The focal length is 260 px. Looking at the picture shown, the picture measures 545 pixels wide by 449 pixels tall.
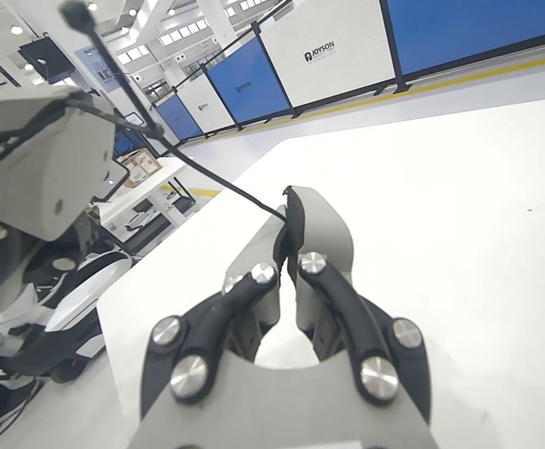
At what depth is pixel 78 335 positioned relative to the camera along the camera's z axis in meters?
1.469

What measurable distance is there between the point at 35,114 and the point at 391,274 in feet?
0.846

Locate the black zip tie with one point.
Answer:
(222, 181)

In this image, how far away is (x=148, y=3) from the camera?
15.963ft

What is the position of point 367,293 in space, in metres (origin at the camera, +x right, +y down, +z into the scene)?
(0.094, 0.065, 0.233)

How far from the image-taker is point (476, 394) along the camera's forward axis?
148 millimetres

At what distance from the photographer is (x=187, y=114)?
4.347 m

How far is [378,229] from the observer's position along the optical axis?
283mm

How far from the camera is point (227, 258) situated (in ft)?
1.296

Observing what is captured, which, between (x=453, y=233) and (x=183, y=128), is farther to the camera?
(x=183, y=128)

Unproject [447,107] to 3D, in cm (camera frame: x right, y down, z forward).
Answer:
(119.4, -79.7, 151.8)

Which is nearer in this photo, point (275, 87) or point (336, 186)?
point (336, 186)

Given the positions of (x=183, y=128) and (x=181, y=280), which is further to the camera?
(x=183, y=128)

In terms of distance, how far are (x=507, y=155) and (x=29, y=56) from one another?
608.0 centimetres

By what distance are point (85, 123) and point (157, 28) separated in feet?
22.198

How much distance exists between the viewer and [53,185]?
3.26 inches

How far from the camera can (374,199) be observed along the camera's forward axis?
0.322 m

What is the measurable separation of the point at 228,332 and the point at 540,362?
0.195 m
